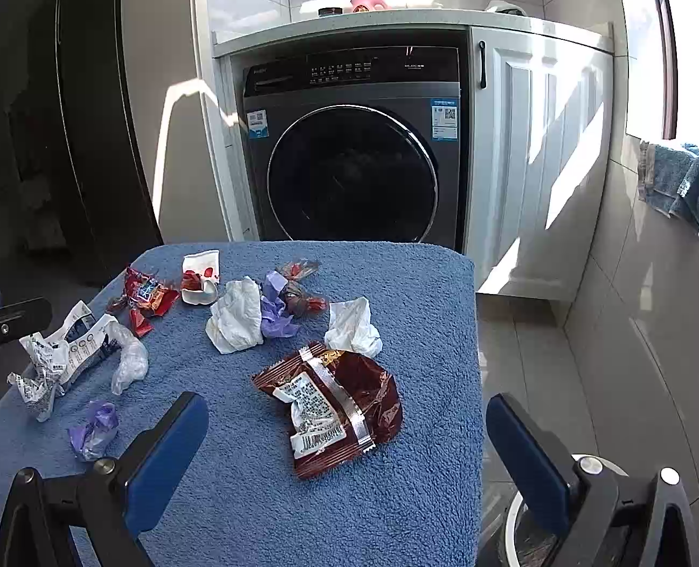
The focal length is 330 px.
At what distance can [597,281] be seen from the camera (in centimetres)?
75.5

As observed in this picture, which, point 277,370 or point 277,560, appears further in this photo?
point 277,370

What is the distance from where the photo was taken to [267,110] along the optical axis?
815mm

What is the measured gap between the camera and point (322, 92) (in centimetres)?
75.0

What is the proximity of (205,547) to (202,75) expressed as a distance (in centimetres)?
101.0

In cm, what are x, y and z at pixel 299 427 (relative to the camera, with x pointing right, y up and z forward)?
(-3.6, -10.4, 22.2)

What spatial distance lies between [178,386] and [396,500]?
234 millimetres

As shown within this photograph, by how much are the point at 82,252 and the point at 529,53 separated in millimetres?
2102

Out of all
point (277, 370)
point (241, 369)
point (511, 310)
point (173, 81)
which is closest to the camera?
point (277, 370)

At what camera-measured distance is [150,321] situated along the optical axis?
15.33 inches

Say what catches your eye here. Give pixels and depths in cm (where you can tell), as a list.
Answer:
- white-rimmed bin [520,530]
- brown snack bag [337,406]: 23.4 cm

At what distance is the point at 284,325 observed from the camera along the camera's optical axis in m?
0.337

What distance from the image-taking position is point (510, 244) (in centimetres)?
88.4

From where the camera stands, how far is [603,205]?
0.720m

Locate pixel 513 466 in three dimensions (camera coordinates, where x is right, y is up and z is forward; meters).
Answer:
(0.050, -0.054, 0.080)

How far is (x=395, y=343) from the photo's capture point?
0.329 metres

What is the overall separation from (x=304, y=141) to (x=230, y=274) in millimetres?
511

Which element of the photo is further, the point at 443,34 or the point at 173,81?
the point at 173,81
